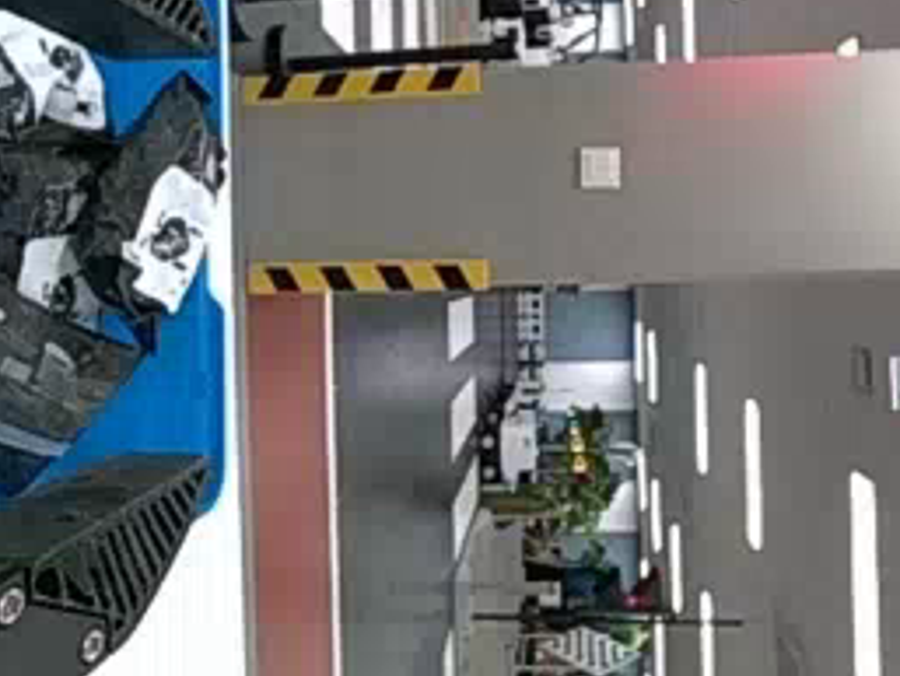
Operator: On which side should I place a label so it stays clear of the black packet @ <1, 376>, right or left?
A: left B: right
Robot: B
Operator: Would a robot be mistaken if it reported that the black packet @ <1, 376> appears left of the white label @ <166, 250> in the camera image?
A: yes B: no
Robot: B
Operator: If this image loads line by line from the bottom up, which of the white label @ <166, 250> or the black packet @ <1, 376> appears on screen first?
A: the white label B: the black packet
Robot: B
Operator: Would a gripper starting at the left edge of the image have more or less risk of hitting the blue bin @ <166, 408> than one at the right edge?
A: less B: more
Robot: B
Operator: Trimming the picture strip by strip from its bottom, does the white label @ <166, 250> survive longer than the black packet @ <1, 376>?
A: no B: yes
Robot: B
